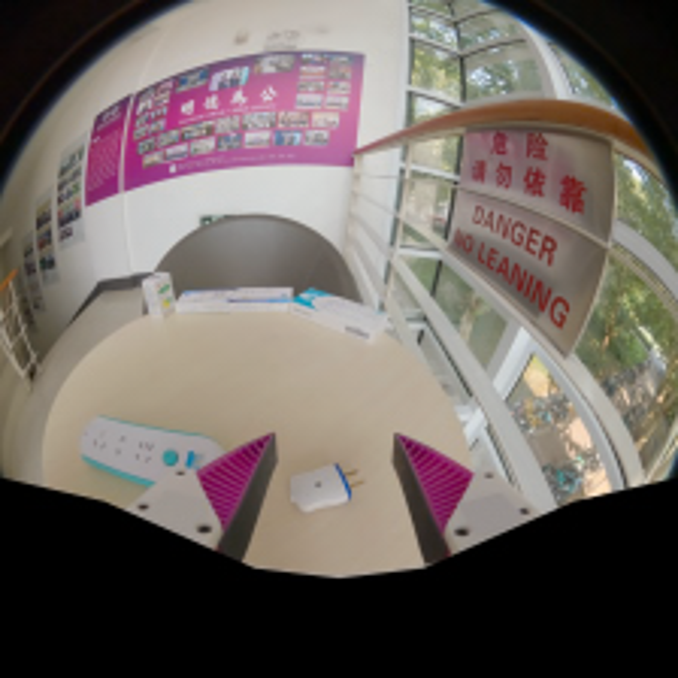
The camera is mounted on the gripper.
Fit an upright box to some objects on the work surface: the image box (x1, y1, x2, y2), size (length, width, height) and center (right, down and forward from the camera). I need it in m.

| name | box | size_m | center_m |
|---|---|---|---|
| white power adapter | [291, 463, 363, 512] | [0.056, 0.037, 0.018] | [-0.014, 0.131, 0.205] |

